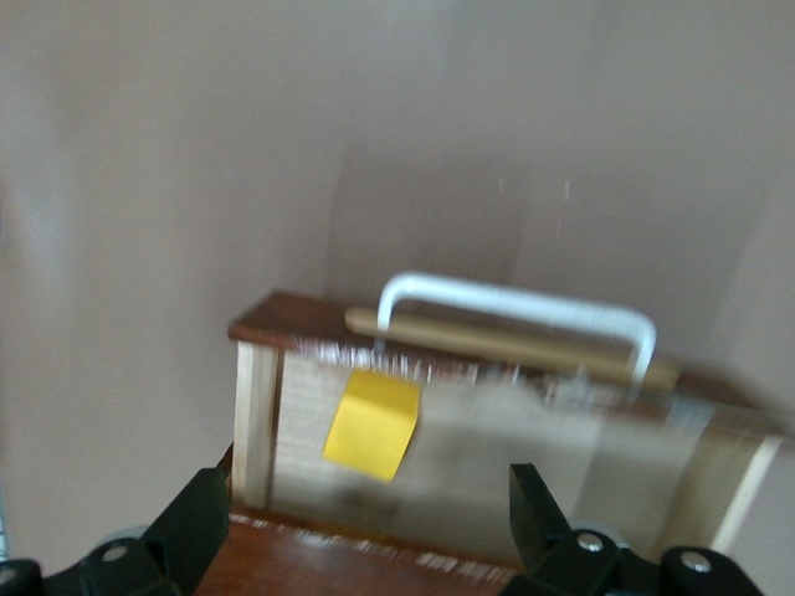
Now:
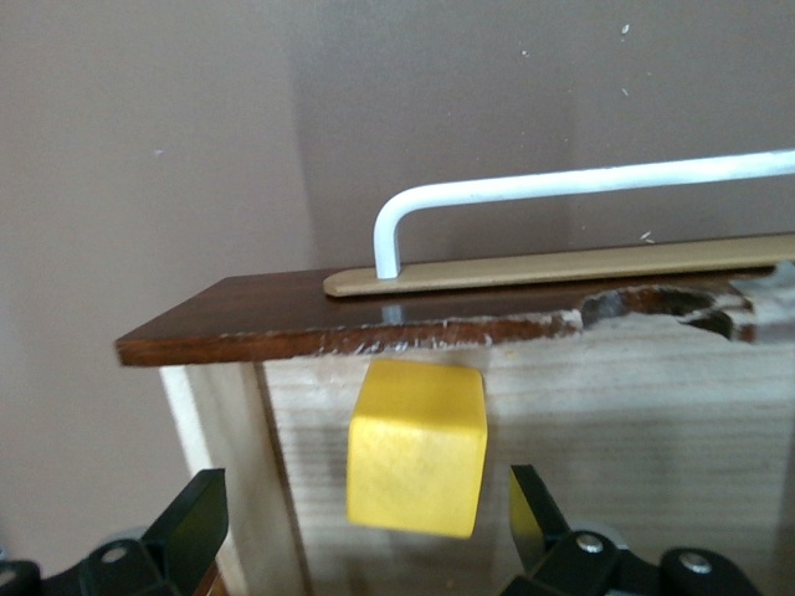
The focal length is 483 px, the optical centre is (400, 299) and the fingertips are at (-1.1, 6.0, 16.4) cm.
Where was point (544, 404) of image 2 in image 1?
[450, 415]
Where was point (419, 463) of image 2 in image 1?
[374, 432]
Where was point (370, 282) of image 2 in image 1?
[372, 324]
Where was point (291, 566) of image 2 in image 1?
[262, 486]
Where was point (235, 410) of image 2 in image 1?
[266, 377]
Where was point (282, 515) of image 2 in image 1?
[267, 451]
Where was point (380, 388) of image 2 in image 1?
[361, 384]
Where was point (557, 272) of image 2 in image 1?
[475, 340]
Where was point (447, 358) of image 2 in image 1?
[405, 376]
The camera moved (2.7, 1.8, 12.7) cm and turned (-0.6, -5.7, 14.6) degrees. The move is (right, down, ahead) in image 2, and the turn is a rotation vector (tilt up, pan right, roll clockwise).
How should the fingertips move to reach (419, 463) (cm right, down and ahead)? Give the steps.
In image 1: (374, 432)
Lens distortion: small
Without the rotation = (374, 432) rotated by (0.6, 5.7, -14.6) degrees = (455, 423)
Parallax in y = 423 - 463 = -40 px
Pixels from centre = 423 - 299 = 124 px
Depth = (focal length × move down - pixels from centre × move ahead) / parallax = (483 × 1.8 - 124 × 12.7) / (-40) = (869.4 - 1574.8) / (-40) = -705.4 / (-40) = 17.6 cm
Right of the camera = (x - centre x) × depth / focal length = (419 - 400) × 17.6 / 483 = 0.7 cm
Down from the camera = (y - centre y) × depth / focal length = (463 - 299) × 17.6 / 483 = 6.0 cm
From the fingertips = (right, down, depth) - fingertips = (0.7, 6.0, 17.6) - (-1.1, 6.0, 16.4) = (1.8, 0.0, 1.2) cm
Between the fingers? maybe
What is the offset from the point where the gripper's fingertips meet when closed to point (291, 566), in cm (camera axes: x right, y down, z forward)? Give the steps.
In image 1: (262, 486)
Lens distortion: small
Without the rotation = (262, 486) rotated by (0.6, 5.7, -14.6) degrees = (362, 499)
Parallax in x = 362 - 291 = 71 px
Pixels from centre = 362 - 400 = -38 px
Depth = (focal length × move right - pixels from centre × move ahead) / parallax = (483 × 2.7 - (-38) × 12.7) / 71 = (1304.1 - (-482.6)) / 71 = 1786.7 / 71 = 25.2 cm
Right of the camera ≈ -5.8 cm
Down from the camera ≈ 14.2 cm
From the fingertips = (right, down, depth) - fingertips = (-5.8, 14.2, 25.2) - (-1.1, 6.0, 16.4) = (-4.7, 8.2, 8.8) cm
Between the fingers? no
